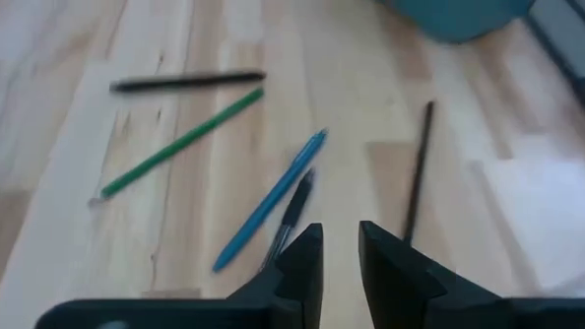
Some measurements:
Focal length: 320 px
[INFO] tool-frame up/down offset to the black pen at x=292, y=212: down 4.9cm
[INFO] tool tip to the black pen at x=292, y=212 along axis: 12.0cm
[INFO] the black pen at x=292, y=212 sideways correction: left 2.4cm
